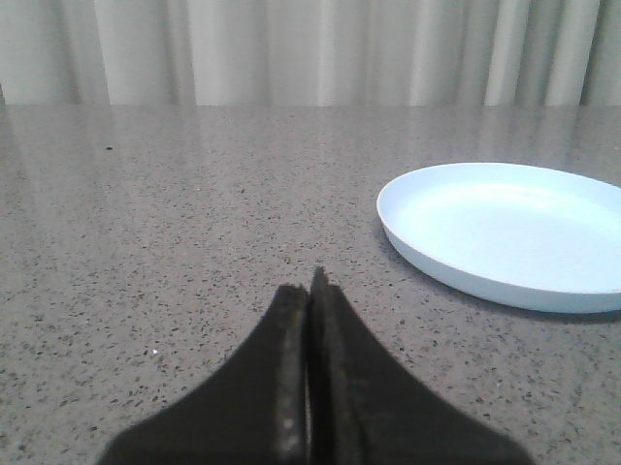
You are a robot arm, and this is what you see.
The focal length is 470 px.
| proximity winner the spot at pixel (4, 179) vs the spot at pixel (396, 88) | The spot at pixel (4, 179). |
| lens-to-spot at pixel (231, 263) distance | 29.2 centimeters. |
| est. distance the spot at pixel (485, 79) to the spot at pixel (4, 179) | 60.1 centimeters. |
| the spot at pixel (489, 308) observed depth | 25.1 centimeters. |
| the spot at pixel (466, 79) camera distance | 68.9 centimeters. |
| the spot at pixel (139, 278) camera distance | 27.9 centimeters. |
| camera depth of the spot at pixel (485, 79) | 68.1 centimeters. |
